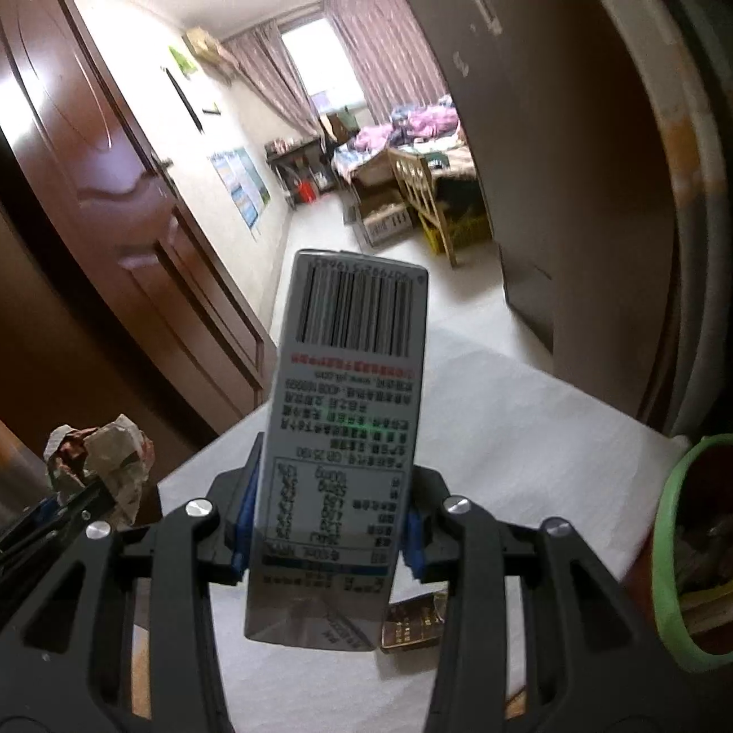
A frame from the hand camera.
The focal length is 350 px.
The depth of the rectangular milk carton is 82 millimeters.
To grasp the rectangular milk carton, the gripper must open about 37 millimeters.
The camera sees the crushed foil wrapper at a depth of 161 millimeters.
